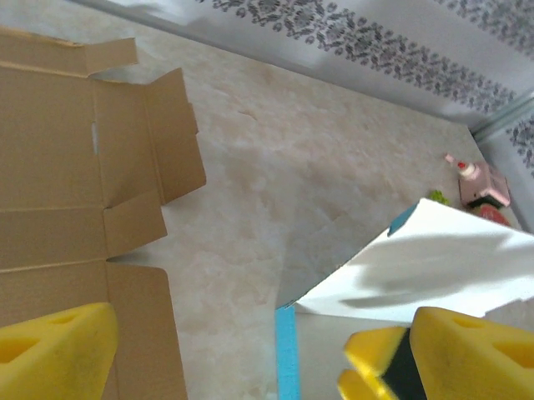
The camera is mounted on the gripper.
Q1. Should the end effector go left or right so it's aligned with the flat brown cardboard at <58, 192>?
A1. Left.

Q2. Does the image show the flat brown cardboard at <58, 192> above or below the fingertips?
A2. Above.

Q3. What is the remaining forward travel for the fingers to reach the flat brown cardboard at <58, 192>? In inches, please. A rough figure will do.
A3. ~7 in.

